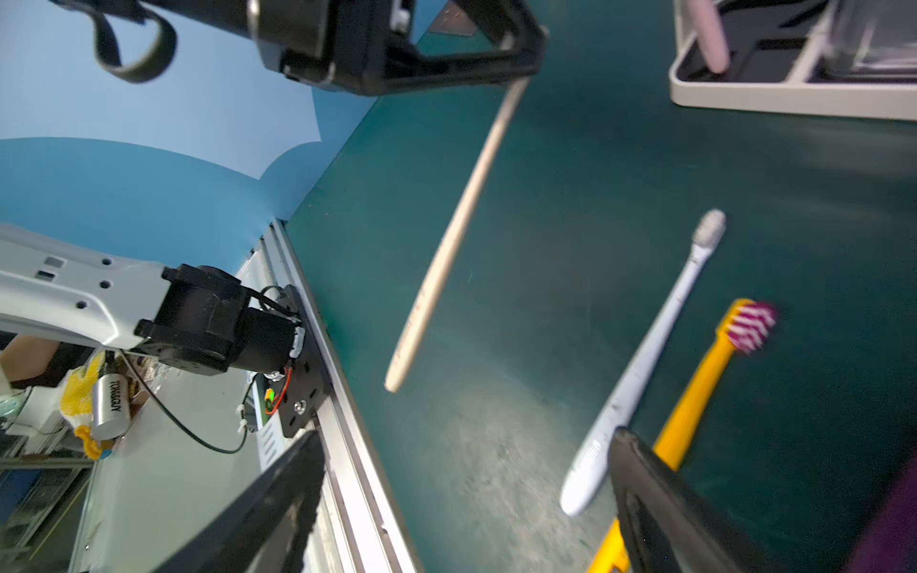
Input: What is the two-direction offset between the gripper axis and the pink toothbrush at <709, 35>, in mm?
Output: 158 mm right, then 120 mm up.
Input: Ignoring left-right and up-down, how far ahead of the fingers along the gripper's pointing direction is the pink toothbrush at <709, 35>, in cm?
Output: Approximately 18.3 cm.
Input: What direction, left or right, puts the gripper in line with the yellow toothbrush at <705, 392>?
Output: Right.
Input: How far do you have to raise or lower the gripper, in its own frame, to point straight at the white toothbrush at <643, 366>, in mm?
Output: 44 mm down.
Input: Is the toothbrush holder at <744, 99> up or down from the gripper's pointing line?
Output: Up.
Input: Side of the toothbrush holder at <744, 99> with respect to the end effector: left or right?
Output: Right.
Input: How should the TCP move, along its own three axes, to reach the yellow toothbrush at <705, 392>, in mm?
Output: 128 mm right, then 42 mm down, then 62 mm forward.
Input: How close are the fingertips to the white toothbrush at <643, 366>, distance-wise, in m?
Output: Approximately 0.141 m.
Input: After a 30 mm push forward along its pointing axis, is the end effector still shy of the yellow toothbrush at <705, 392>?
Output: Yes.
